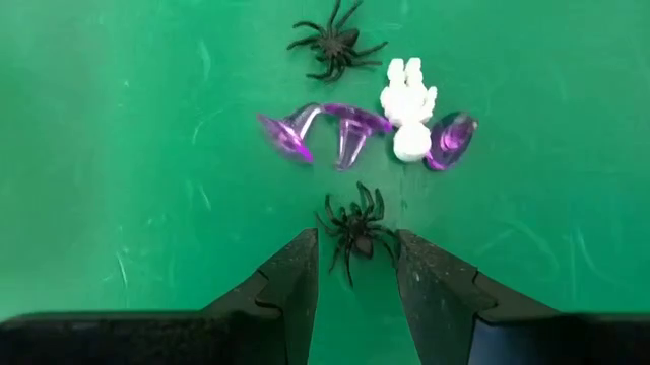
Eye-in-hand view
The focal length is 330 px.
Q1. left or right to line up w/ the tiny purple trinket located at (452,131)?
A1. Right!

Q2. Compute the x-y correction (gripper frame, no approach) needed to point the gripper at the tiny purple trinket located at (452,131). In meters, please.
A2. Go 0.034 m right and 0.034 m up.

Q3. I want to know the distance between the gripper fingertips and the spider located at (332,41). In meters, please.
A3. The gap is 0.074 m.

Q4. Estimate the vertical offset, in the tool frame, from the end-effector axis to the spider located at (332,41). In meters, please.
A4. Shift 0.064 m up.

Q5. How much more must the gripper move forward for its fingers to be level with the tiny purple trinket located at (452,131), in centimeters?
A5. The tiny purple trinket located at (452,131): 1.9 cm.

